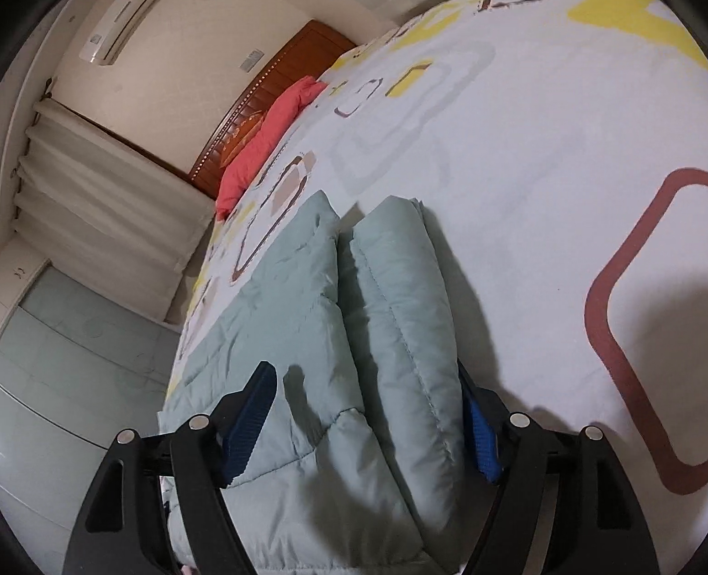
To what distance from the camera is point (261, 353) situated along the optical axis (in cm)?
17.5

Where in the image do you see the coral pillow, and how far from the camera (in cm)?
(264, 147), 114.5 cm

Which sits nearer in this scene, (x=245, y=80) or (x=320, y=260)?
(x=320, y=260)

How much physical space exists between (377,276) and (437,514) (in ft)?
0.340

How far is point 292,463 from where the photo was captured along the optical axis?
0.373 ft

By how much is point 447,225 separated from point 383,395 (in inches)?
3.73

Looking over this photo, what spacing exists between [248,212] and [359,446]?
0.736 meters

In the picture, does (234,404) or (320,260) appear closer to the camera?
(234,404)

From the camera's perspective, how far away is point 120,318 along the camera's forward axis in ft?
6.120

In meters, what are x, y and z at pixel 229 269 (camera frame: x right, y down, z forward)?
(-0.266, -0.039, 0.556)

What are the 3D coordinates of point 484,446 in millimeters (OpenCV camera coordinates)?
(38, 47, 66)

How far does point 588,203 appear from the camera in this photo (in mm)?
83

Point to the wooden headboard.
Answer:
[282,79]

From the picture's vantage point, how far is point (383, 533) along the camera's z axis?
0.226ft

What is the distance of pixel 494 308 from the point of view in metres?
0.103

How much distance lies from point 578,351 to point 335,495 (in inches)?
4.15

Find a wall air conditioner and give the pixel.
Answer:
(118, 23)

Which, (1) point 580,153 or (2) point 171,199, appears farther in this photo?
(2) point 171,199

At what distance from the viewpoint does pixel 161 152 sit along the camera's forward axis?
1417mm

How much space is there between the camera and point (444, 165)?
0.545ft
